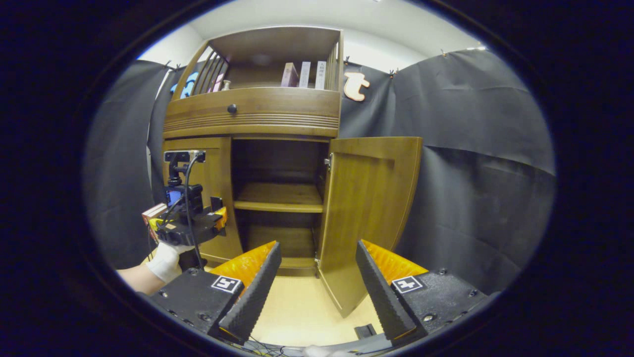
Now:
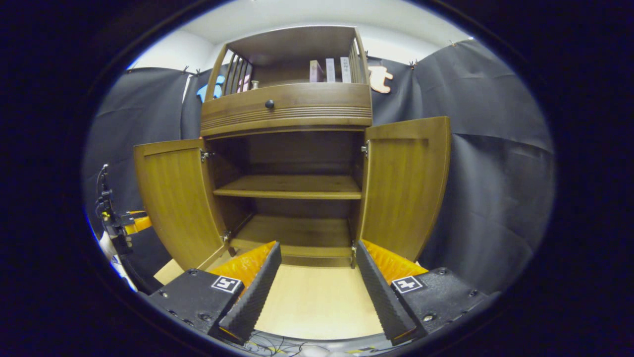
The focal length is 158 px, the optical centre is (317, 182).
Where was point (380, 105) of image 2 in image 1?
[351, 114]
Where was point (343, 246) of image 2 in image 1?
[307, 256]
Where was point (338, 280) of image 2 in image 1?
[304, 289]
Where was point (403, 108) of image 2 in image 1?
[375, 118]
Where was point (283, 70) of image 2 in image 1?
[257, 71]
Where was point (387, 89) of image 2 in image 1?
[361, 97]
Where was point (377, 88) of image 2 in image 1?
[351, 95]
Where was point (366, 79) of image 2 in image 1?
[340, 85]
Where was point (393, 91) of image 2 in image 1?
[367, 100]
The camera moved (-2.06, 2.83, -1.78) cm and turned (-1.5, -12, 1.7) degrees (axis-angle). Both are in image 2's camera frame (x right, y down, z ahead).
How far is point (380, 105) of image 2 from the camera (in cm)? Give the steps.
Same point in image 1: (351, 114)
Lens distortion: too large to triangulate
Estimated depth ≈ 85.4 cm
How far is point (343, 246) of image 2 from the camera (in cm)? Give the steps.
Same point in image 1: (307, 256)
Lens distortion: too large to triangulate
Estimated depth ≈ 59.6 cm
